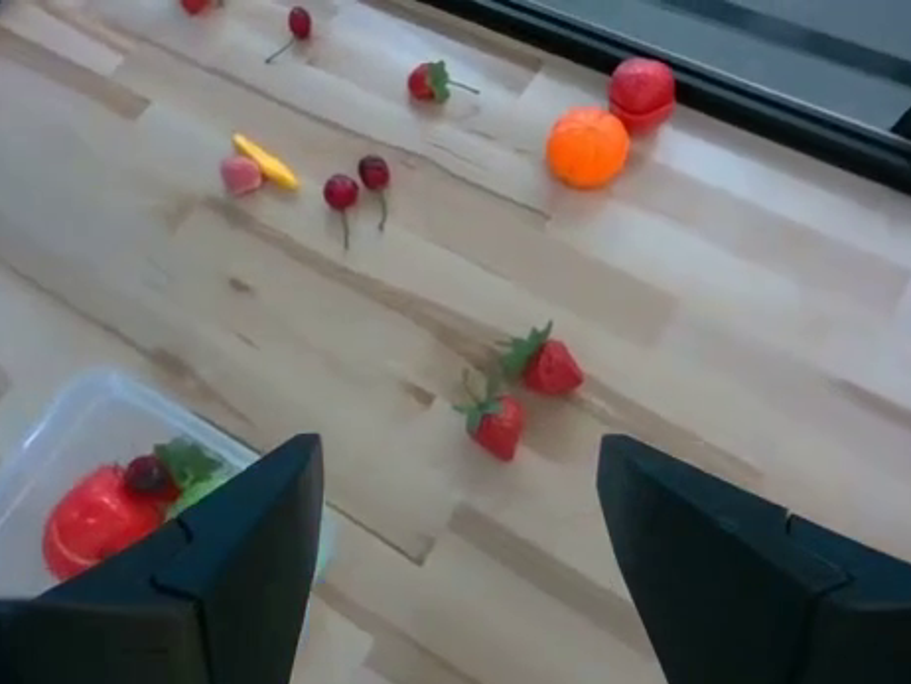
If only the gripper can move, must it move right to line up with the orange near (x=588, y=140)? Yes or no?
Yes
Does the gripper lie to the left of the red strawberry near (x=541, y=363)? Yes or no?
Yes
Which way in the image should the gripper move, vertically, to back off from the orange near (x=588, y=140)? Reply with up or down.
Down
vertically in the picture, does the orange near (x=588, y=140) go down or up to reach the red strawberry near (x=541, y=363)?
Down
